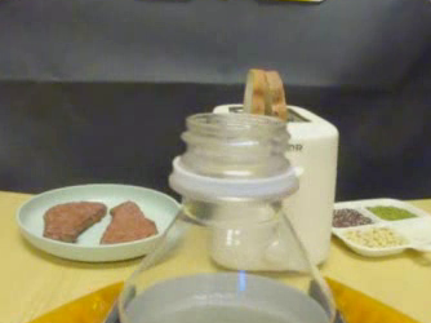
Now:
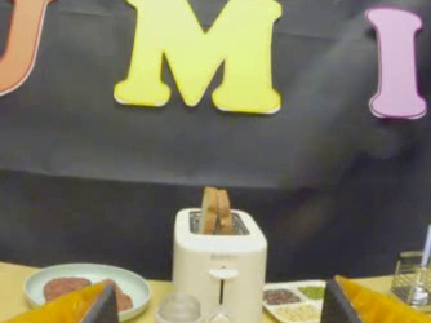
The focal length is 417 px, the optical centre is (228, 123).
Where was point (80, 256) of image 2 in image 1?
[97, 176]
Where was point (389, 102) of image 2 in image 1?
out of view
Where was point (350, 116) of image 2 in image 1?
[408, 6]
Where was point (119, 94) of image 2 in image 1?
out of view
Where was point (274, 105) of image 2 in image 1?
out of view
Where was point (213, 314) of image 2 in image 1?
[267, 240]
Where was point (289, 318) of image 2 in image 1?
[364, 243]
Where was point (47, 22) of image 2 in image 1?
out of view
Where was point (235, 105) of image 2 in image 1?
out of view
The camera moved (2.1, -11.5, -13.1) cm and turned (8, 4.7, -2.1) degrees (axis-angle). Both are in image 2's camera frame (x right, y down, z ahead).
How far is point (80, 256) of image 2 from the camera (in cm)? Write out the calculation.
Match in image 1: (97, 176)
Lens distortion: too large to triangulate
Depth ≈ 75.8 cm
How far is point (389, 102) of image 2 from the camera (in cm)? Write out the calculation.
Match in image 1: out of view, so can't triangulate
Depth ≈ 91.3 cm
